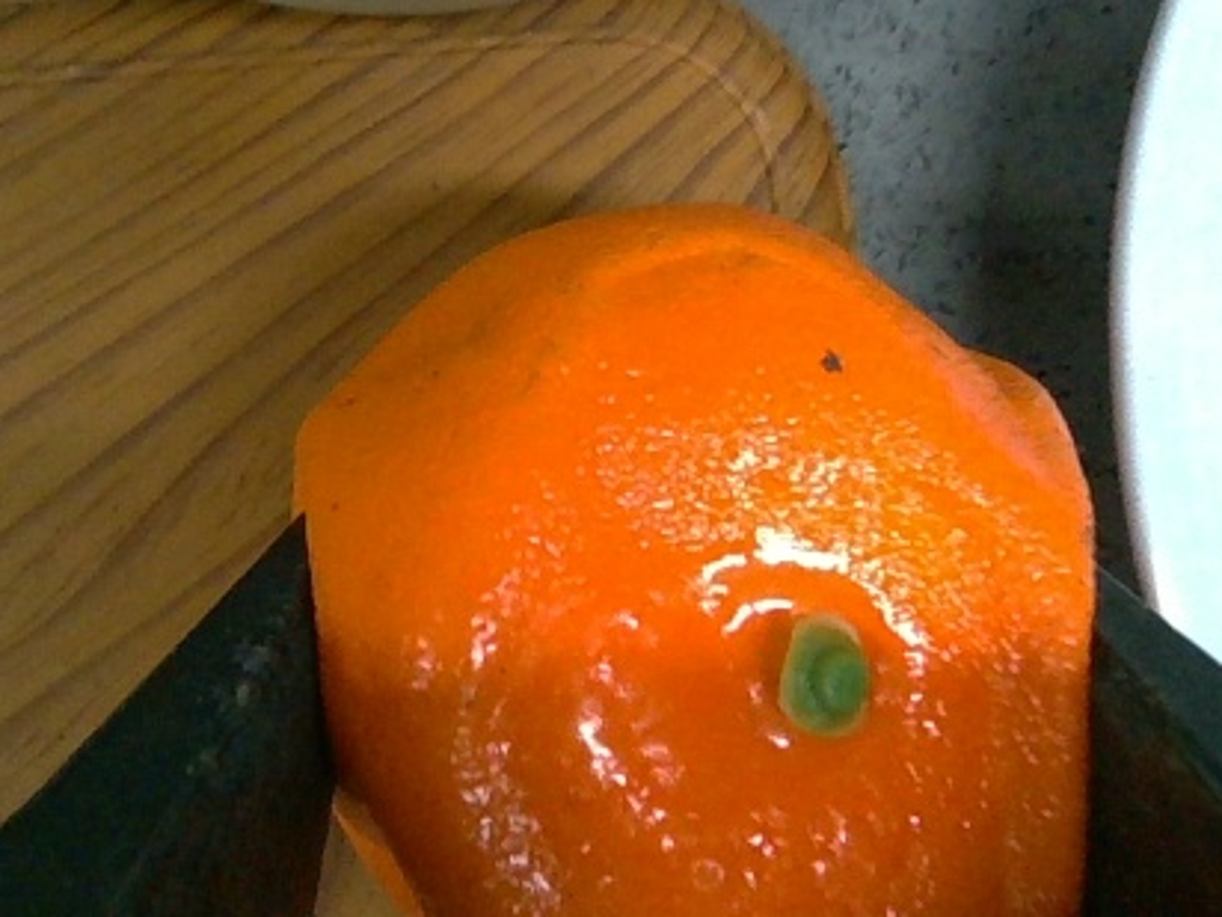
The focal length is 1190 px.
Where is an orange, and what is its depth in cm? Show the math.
Location: (704, 574)
Edge pixels: (318, 620), (1090, 620)
Size in pixels = 1090 - 318 = 772 px
True size ≈ 5.3 cm
Distance = focal length × true size / size in pixels = 1190 × 5.3 / 772 = 8.2 cm
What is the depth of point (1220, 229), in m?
0.142
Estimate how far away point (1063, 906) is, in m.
0.079
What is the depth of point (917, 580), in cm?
7.8
